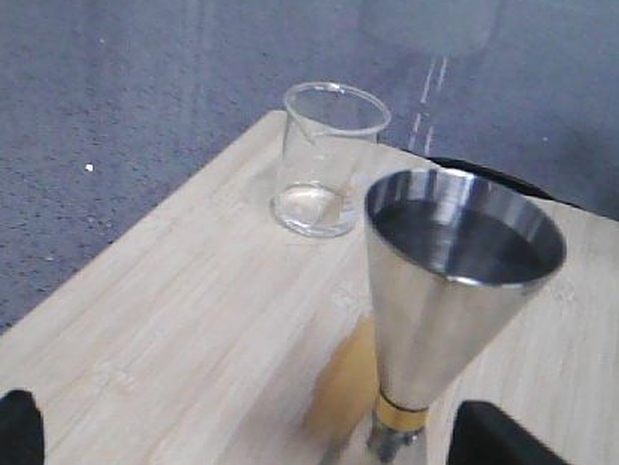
Distance between the spot at (337, 174) and the spot at (117, 169) please
Give it in millimeters. Number only.
141
How long would a straight line from the spot at (232, 379) to the spot at (250, 105) be? Give it in millimeters. Number only.
274
In this image, is the spot at (117, 169) over 200 mm away from the camera? Write 1 for yes and 0 for no.
1
the spot at (583, 117) or the spot at (232, 379) nearer to camera
spot at (232, 379)
How far from the camera would you say the spot at (33, 223) is? Give it in millimeters. Number only.
365
Work out how far the spot at (250, 105) is from the camera's viewpoint. Give it in millimeters. Number only.
515
What's the straight distance from the spot at (325, 231) over to the spot at (33, 223)? Give it in millimeters. Number only.
148
